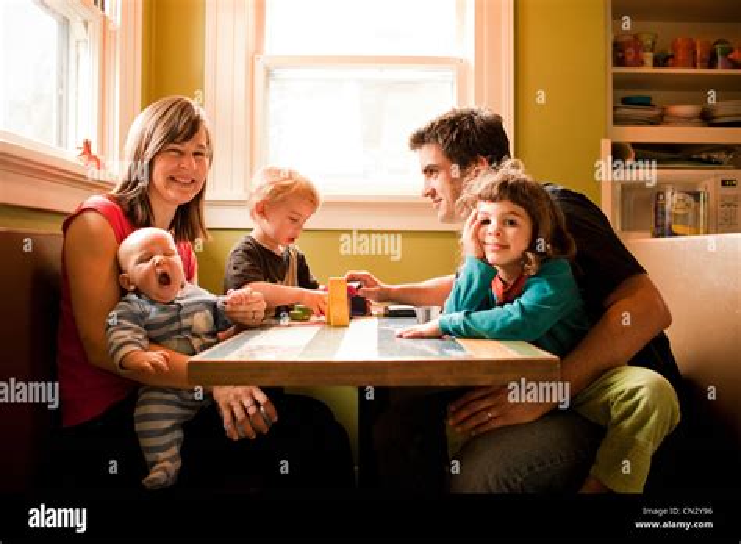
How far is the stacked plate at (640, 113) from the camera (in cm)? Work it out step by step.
Endpoints: (612, 114), (662, 116)
Physical size: about 23.4 cm
Size in the image = sqrt((662 - 612)^2 + (116 - 114)^2) = 50 px
Focal length: about 640 px
Depth = focal length * physical size / size in the image = 640 * 23.4 / 50 = 299.5 cm
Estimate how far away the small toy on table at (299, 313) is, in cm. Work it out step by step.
Endpoints: (289, 313), (312, 313)
Physical size: about 6.6 cm
Size in the image = 312 - 289 = 23 px
Depth = focal length * physical size / size in the image = 640 * 6.6 / 23 = 183.7 cm
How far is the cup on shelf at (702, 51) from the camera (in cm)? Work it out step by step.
Endpoints: (702, 38), (702, 68)
Physical size: about 15.0 cm
Size in the image = 68 - 38 = 30 px
Depth = focal length * physical size / size in the image = 640 * 15.0 / 30 = 320.0 cm
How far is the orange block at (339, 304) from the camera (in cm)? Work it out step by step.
Endpoints: (338, 277), (338, 327)
Physical size: about 12.9 cm
Size in the image = 327 - 277 = 50 px
Depth = focal length * physical size / size in the image = 640 * 12.9 / 50 = 165.1 cm
